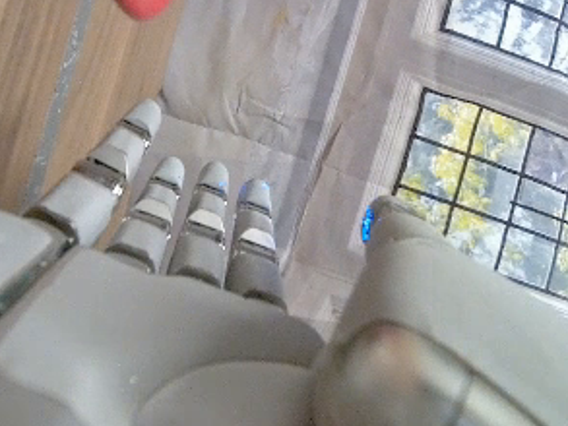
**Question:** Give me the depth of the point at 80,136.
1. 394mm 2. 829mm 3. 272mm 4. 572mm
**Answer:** 3. 272mm

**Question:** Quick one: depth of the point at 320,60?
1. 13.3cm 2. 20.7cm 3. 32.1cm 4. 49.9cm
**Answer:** 4. 49.9cm

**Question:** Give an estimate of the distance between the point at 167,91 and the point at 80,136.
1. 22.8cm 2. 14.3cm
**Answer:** 1. 22.8cm

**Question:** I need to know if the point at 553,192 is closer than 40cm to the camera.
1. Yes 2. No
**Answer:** 2. No

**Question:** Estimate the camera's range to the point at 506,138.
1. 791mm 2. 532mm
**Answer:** 2. 532mm

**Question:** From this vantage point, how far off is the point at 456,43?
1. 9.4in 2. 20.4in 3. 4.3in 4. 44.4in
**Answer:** 2. 20.4in

